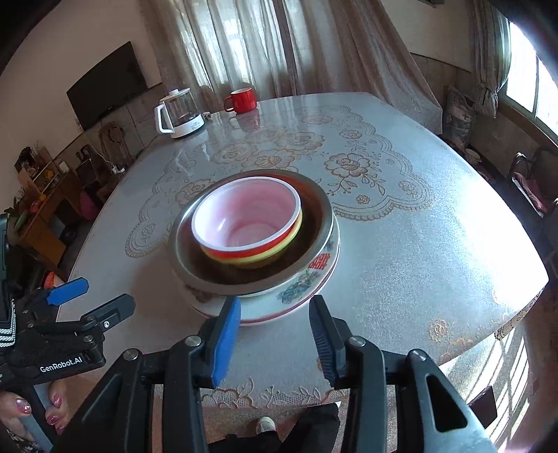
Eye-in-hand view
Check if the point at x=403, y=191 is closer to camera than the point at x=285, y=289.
no

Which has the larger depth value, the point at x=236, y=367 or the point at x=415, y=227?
the point at x=415, y=227

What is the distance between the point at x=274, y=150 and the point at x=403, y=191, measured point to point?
0.290 m

